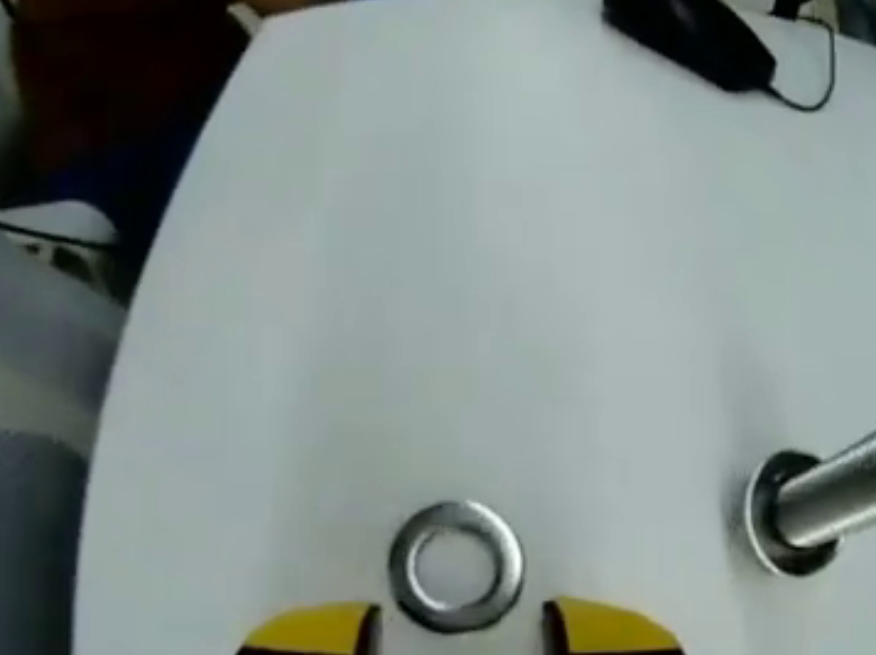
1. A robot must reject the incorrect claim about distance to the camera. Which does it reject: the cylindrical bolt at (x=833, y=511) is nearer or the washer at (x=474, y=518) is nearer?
The washer is nearer.
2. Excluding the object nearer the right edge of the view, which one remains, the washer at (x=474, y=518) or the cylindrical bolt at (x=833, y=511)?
The washer.
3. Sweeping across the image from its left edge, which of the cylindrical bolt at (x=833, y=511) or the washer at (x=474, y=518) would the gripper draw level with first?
The washer.
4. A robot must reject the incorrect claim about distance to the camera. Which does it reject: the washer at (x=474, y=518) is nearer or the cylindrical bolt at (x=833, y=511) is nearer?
The washer is nearer.
